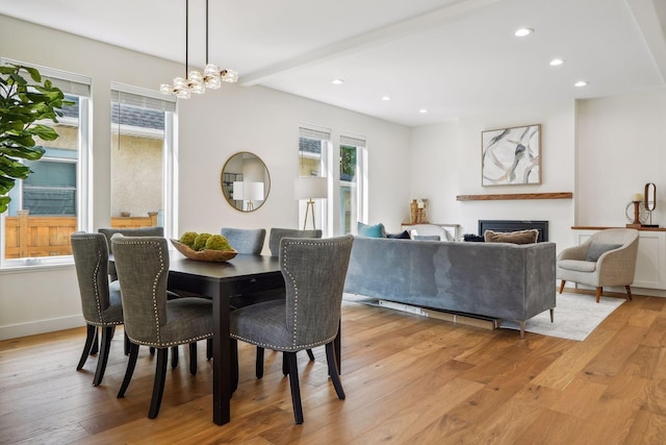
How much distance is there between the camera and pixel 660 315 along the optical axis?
4520 mm

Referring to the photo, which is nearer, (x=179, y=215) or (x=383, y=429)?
(x=383, y=429)

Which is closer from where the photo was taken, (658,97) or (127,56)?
(127,56)

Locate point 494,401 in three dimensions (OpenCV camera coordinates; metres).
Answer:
(0.88, 0.98, 2.41)

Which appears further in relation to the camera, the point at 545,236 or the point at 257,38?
the point at 545,236

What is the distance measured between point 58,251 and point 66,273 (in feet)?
0.80

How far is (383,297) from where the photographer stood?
14.9 ft

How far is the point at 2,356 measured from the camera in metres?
3.14

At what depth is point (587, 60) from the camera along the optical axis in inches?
181

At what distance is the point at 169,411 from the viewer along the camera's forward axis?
2273 mm

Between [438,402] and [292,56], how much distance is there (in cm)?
360

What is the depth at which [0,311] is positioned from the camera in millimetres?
3588

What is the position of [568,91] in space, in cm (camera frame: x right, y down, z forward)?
(308, -172, 578)

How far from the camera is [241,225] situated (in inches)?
210

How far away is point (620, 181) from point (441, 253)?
363 cm

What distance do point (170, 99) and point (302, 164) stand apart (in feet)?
6.74

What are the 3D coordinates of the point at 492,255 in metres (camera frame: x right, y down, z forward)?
(1.34, 0.28, 3.70)

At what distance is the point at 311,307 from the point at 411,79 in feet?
12.7

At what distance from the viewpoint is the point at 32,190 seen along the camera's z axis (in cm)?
387

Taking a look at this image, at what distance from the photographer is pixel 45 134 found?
1.65 meters

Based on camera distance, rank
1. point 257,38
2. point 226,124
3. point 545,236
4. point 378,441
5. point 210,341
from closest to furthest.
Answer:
point 378,441 < point 210,341 < point 257,38 < point 226,124 < point 545,236

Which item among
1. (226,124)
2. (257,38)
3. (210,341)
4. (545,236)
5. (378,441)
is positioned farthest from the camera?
(545,236)

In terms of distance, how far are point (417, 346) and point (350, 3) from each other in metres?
2.68
